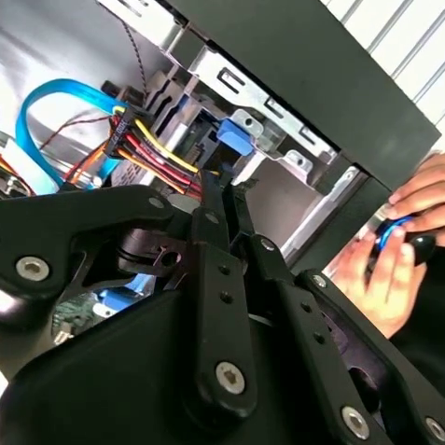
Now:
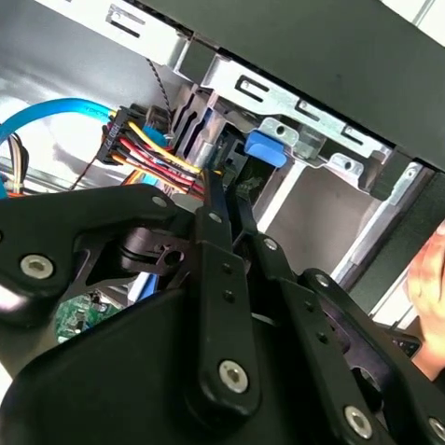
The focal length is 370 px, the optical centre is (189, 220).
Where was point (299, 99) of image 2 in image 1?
[269, 97]
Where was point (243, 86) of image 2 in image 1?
[223, 77]
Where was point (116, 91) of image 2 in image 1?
[92, 65]
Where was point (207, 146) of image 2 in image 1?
[182, 128]
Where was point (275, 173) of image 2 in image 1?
[240, 160]
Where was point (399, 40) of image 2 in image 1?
[354, 61]
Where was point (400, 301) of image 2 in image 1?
hidden
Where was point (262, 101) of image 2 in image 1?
[238, 93]
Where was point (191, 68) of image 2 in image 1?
[181, 53]
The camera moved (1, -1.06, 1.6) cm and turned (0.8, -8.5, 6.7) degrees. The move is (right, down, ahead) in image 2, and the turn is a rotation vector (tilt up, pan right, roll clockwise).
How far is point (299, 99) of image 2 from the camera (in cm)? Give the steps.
In image 1: (269, 97)
Lens distortion: small
Without the rotation = (269, 97) rotated by (-0.8, 8.5, -6.7) degrees = (313, 86)
Disparity in x = 313 - 299 = 14 px
Pixels from centre = 313 - 189 = 124 px
Depth = (focal length · move right - pixels from centre · move ahead) / disparity = (370 · 1 - 124 · 1.6) / 14 = (370 - 198.4) / 14 = 171.6 / 14 = 12.3 cm
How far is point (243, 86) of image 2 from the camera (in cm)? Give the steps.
In image 1: (223, 77)
Lens distortion: small
Without the rotation = (223, 77) rotated by (-0.8, 8.5, -6.7) degrees = (262, 74)
Disparity in x = 262 - 243 = 19 px
Pixels from centre = 262 - 189 = 73 px
Depth = (focal length · move right - pixels from centre · move ahead) / disparity = (370 · 1 - 73 · 1.6) / 19 = (370 - 116.8) / 19 = 253.2 / 19 = 13.3 cm
